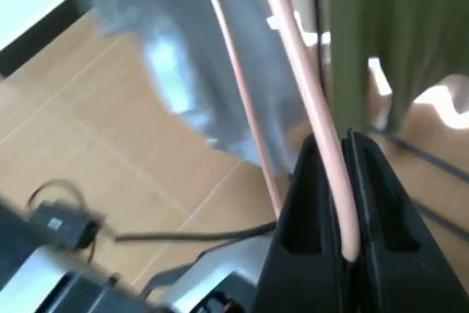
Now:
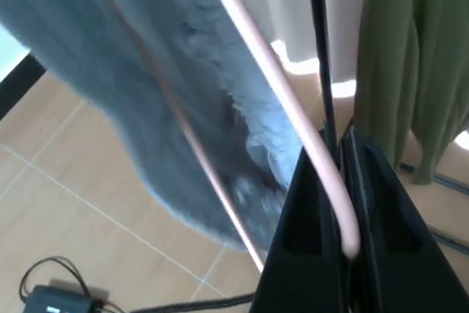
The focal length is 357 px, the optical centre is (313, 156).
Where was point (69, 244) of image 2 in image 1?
[77, 172]
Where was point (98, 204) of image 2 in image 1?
[108, 139]
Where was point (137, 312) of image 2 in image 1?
[129, 235]
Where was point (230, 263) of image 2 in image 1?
[217, 204]
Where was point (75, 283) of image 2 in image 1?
[78, 205]
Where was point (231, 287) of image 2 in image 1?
[216, 224]
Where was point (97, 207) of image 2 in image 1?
[106, 142]
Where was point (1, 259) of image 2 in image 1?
[15, 178]
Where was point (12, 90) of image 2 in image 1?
[45, 32]
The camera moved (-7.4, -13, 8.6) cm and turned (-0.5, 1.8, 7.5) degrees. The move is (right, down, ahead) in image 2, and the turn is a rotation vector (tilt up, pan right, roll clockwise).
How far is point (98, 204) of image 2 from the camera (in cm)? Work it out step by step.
Match in image 1: (108, 139)
Lens distortion: small
With the camera's turn undone = (108, 139) rotated by (0.5, -1.8, -7.5) degrees = (92, 164)
Parallax in y = 164 - 204 = -40 px
Pixels from centre = 164 - 156 = 8 px
Depth = (focal length · move down - pixels from centre · move ahead) / parallax = (357 · (-13) - 8 · 8.6) / (-40) = (-4641 - 68.8) / (-40) = -4709.8 / (-40) = 117.7 cm
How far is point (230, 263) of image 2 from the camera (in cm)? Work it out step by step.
Match in image 1: (217, 204)
Lens distortion: small
With the camera's turn undone = (217, 204) rotated by (0.5, -1.8, -7.5) degrees = (212, 214)
Parallax in y = 214 - 263 = -49 px
Pixels from centre = 214 - 156 = 58 px
Depth = (focal length · move down - pixels from centre · move ahead) / parallax = (357 · (-13) - 58 · 8.6) / (-49) = (-4641 - 498.8) / (-49) = -5139.8 / (-49) = 104.9 cm
